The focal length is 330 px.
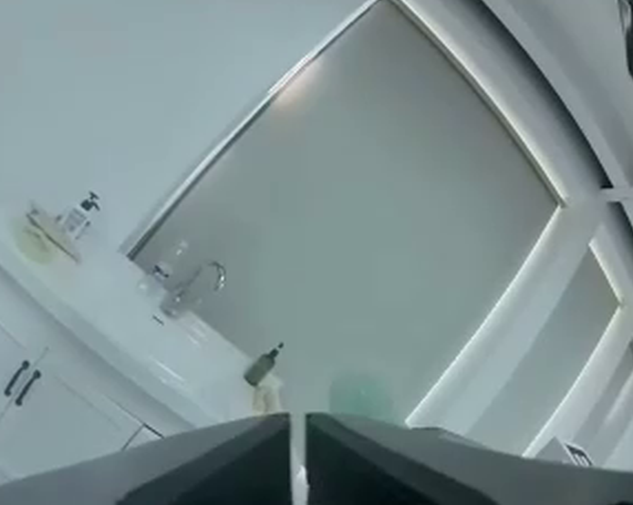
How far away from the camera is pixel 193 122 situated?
42.12 inches

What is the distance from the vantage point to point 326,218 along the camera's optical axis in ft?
4.496

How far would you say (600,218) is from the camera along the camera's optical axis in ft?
5.245

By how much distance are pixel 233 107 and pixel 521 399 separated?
6.556 feet

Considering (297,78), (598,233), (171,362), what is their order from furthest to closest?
(598,233)
(297,78)
(171,362)

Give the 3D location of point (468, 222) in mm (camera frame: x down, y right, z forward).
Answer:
(-144, 729, 1530)

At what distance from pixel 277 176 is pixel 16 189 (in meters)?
0.994

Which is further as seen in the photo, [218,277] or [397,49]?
[397,49]

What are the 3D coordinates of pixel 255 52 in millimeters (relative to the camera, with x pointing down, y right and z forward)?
(-742, -220, 1110)

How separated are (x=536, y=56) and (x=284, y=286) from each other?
5.121ft

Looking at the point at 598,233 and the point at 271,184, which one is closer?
the point at 271,184

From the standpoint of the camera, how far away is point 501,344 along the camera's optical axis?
1.487 metres

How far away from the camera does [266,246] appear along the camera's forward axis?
1322 millimetres

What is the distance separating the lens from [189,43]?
3.452 ft

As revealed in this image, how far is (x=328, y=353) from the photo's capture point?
1.395m

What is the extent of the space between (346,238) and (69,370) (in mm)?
1080

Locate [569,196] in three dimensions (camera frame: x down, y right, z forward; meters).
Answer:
(-0.322, 1.452, 1.650)

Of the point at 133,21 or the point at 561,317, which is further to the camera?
the point at 561,317

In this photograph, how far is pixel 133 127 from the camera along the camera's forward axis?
1022mm

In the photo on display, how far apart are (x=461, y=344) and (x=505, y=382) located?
1.025ft

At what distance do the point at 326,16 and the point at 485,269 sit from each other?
4.456 ft

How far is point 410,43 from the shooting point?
4.674 feet

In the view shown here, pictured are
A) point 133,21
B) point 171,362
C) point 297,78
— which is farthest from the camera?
point 297,78
